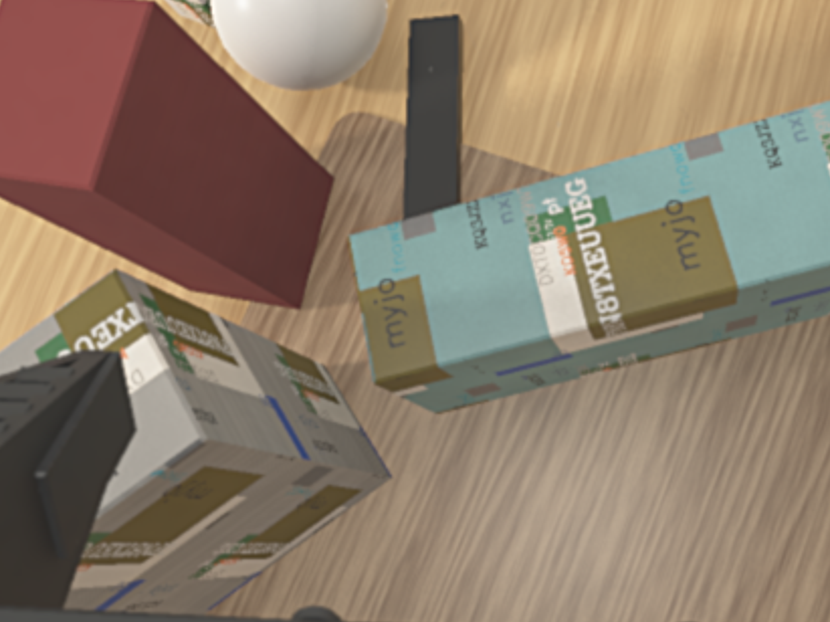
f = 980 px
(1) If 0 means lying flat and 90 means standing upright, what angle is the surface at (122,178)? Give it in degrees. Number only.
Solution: 90
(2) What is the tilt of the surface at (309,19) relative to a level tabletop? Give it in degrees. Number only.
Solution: 49
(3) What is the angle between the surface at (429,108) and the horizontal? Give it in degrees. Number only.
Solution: 0
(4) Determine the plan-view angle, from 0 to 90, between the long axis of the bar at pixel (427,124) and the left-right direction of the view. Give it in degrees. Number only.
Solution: 89
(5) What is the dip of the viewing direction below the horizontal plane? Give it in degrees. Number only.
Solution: 70
